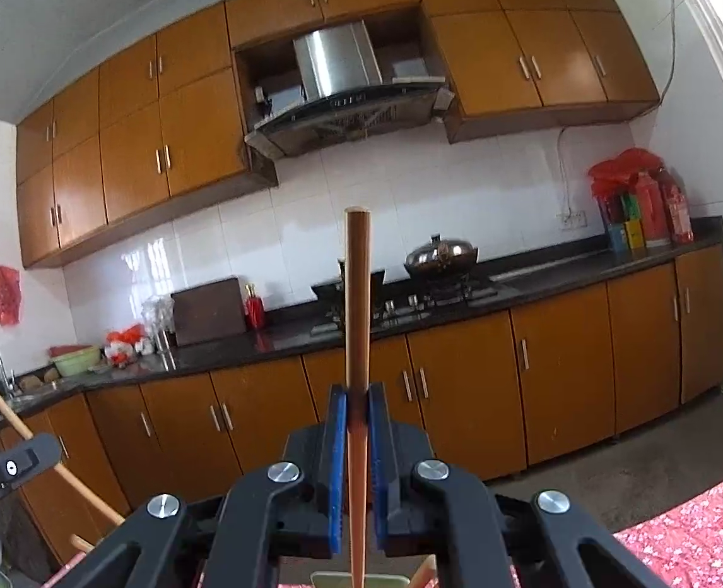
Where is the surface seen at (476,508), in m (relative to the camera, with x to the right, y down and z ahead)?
(0.022, 0.040, 0.063)

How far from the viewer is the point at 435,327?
1309 millimetres

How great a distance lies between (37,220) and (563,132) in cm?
294.3

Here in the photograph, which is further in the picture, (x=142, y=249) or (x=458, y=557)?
(x=142, y=249)

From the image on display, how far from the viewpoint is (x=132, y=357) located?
184.9cm

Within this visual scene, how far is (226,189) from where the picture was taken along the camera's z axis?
1681 mm

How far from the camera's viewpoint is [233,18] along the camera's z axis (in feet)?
4.74

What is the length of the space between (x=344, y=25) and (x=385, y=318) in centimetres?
132.2

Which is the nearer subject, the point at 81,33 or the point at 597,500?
the point at 597,500

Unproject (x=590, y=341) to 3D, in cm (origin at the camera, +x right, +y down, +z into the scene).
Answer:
(85.2, 17.4, 126.3)

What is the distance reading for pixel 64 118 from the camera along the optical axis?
155.9 cm

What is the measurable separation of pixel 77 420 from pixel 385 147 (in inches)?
77.38

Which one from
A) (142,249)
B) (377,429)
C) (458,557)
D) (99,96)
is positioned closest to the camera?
(458,557)

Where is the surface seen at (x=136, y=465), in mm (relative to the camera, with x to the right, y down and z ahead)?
(-1046, 794, 1468)

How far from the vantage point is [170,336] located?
1.92m

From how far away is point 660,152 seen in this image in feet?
4.86

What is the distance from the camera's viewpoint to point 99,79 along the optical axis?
1.52 m

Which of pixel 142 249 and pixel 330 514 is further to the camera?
pixel 142 249

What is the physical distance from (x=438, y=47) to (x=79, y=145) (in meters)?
1.85

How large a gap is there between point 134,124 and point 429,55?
1.47 meters

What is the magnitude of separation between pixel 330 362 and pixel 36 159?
2094 mm

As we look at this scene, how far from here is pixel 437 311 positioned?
1334 millimetres

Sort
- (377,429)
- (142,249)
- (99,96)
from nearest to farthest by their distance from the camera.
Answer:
(377,429), (99,96), (142,249)
